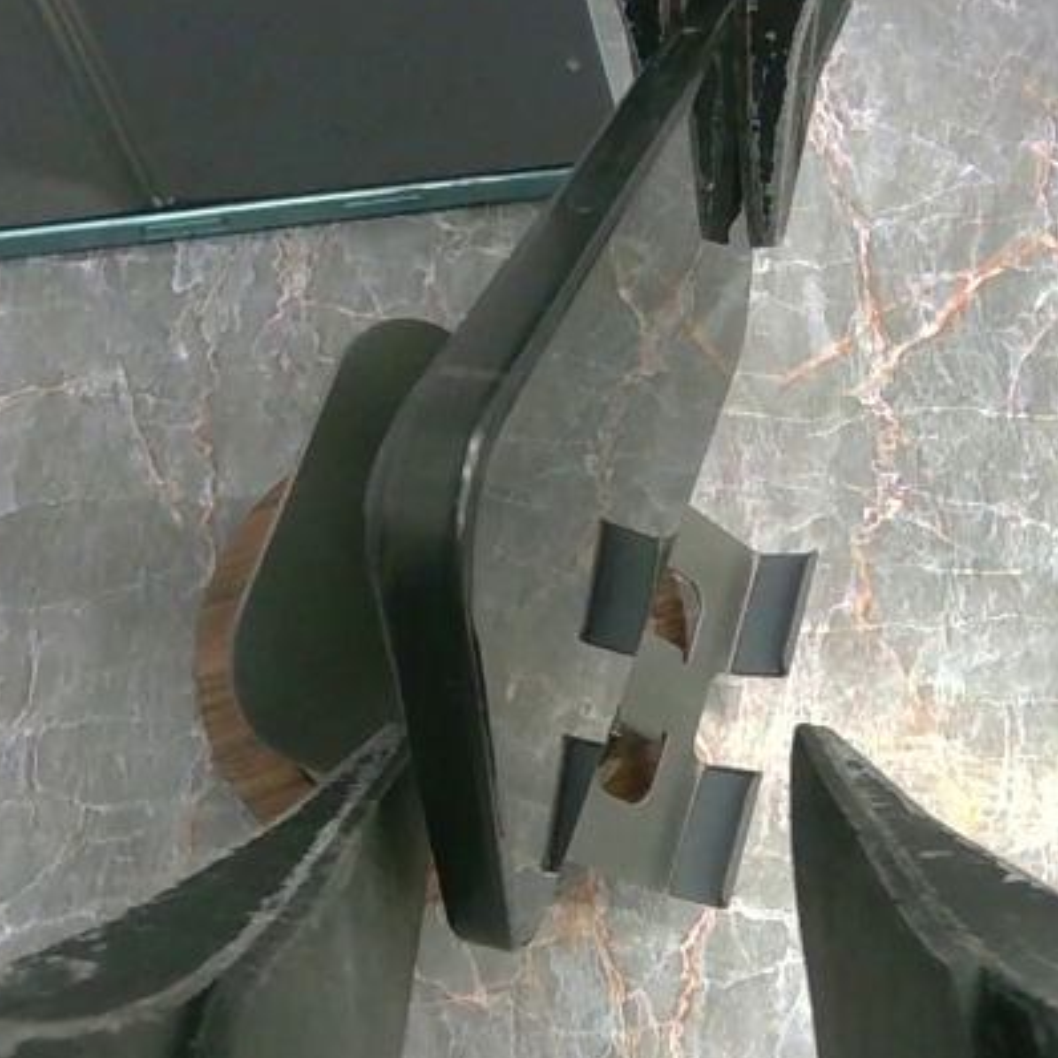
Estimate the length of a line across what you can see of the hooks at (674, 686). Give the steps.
Real span ≈ 6.8 cm
Opposite edges: (630, 881), (712, 524)
Span in pixels = √((712 − 630)² + (881 − 524)²) = 366 px
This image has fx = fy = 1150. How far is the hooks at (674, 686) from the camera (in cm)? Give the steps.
Distance from the camera = focal length × real span / span in pixels = 1150 × 6.8 / 366 = 21.4 cm
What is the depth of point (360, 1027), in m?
0.11
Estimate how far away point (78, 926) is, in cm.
20.2
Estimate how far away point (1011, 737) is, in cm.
24.2
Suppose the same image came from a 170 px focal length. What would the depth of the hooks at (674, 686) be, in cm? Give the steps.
Distance from the camera = focal length × real span / span in pixels = 170 × 6.8 / 366 = 3.2 cm
